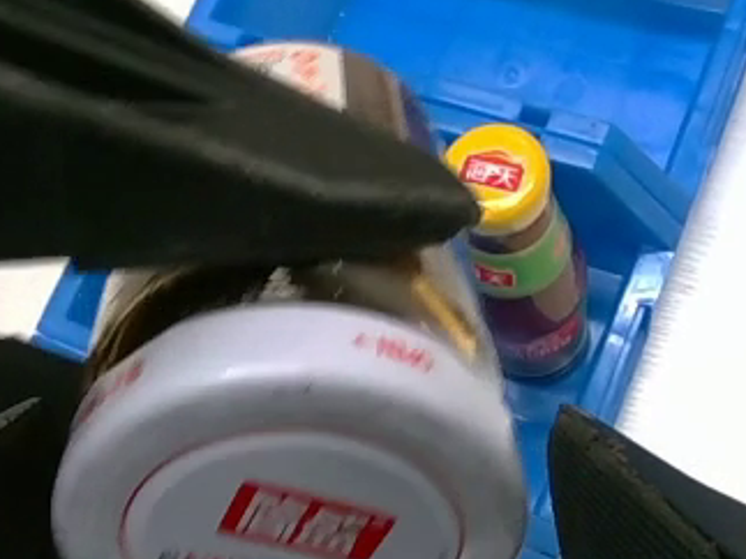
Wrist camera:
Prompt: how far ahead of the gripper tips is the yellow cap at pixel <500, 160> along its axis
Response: Roughly 129 millimetres.

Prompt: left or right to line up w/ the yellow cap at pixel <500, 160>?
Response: Should be right.

